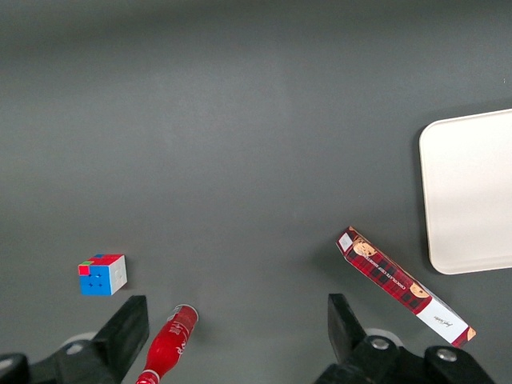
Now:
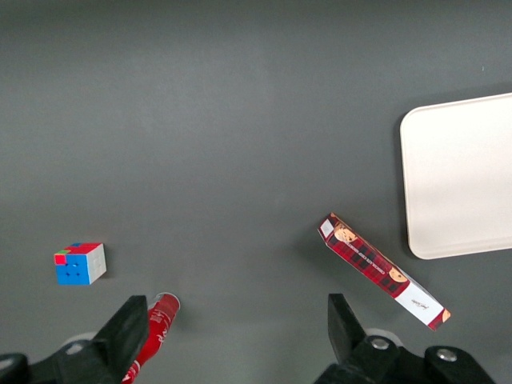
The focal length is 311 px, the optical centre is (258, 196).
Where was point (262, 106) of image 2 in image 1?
[280, 121]
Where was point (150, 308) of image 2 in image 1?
[169, 319]
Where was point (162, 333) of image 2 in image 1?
[180, 345]
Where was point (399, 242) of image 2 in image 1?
[420, 256]
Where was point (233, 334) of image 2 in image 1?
[250, 348]
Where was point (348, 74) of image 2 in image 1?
[366, 88]
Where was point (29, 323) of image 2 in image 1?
[53, 332]
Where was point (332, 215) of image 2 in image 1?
[350, 229]
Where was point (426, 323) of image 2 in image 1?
[450, 341]
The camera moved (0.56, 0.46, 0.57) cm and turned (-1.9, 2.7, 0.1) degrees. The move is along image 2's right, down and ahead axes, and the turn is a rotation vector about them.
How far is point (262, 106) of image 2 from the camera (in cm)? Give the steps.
Match in image 1: (280, 121)
Lens distortion: small
Without the rotation = (280, 121) rotated by (1.9, -2.7, -0.1) degrees = (265, 110)
Shift in y = 110 − 106 = 4 px, too small to triangulate
Estimated depth ≈ 52.0 cm
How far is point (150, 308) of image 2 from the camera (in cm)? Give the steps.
Match in image 1: (169, 319)
Lens distortion: small
Without the rotation = (169, 319) rotated by (1.9, -2.7, -0.1) degrees = (154, 309)
Shift in x = 154 − 150 = 4 px, too small to triangulate
Estimated depth ≈ 54.0 cm
